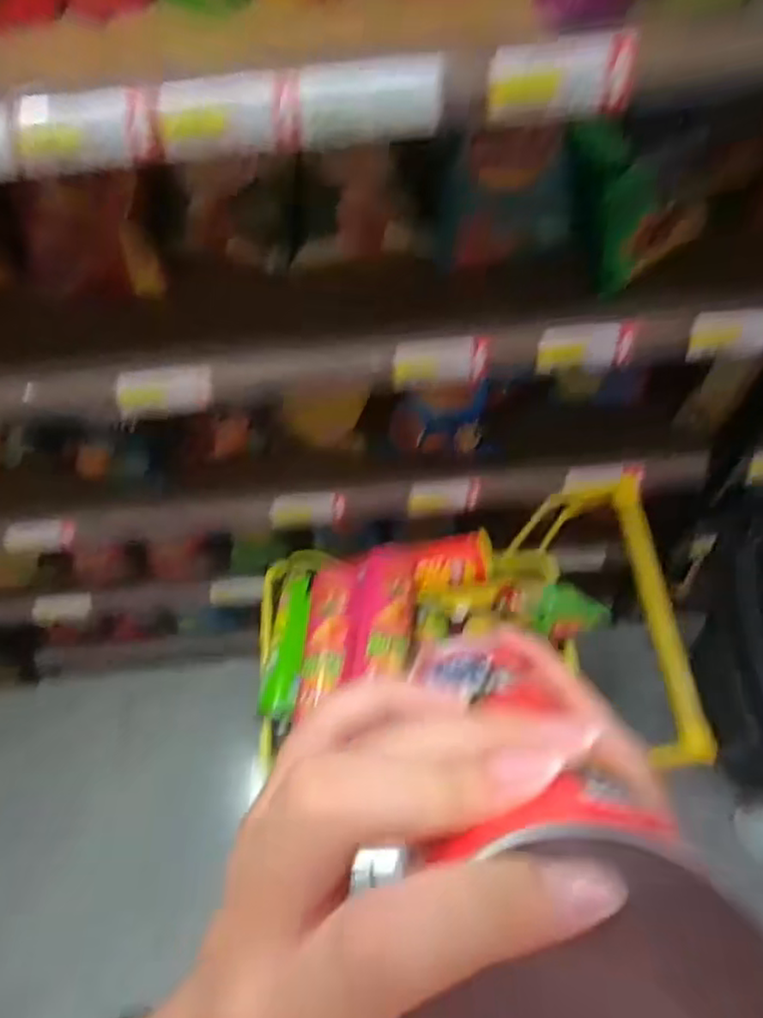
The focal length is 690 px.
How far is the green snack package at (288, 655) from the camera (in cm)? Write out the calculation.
Opposite edges: (298, 576), (273, 721)
True size ~ 18.7 cm
Apparent size = sqrt((298 - 273)**2 + (721 - 576)**2) = 147 px
Depth = focal length * true size / apparent size = 690 * 18.7 / 147 = 87.8 cm
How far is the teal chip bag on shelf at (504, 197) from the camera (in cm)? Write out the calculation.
Opposite edges: (503, 127), (503, 262)
True size ~ 13.1 cm
Apparent size = 262 - 127 = 135 px
Depth = focal length * true size / apparent size = 690 * 13.1 / 135 = 67.0 cm
